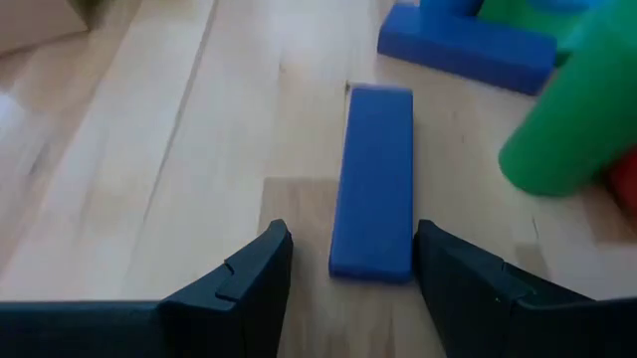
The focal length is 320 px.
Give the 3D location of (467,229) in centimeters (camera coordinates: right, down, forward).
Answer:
(5.2, 1.7, 11.4)

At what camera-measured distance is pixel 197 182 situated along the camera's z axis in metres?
0.127

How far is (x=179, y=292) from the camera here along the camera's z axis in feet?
0.199

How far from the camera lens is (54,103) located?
15.1 cm

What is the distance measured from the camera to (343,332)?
9.8 cm

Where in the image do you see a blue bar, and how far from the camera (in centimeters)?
[373,179], 10.9 centimeters

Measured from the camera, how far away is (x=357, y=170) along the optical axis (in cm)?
11.0

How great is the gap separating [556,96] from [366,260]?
74 mm

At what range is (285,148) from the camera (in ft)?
0.440

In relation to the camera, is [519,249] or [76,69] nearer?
[519,249]

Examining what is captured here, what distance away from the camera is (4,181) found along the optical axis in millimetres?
130

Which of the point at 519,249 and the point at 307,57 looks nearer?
the point at 519,249

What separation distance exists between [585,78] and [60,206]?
0.585 ft

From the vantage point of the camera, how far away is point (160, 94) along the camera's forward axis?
5.99 inches

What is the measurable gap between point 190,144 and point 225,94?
0.031 metres

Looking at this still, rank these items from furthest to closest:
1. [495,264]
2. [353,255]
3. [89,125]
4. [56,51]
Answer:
[56,51] → [89,125] → [353,255] → [495,264]

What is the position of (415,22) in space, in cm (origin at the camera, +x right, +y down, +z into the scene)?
(4.4, -7.5, 15.0)

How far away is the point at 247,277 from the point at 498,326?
0.166ft
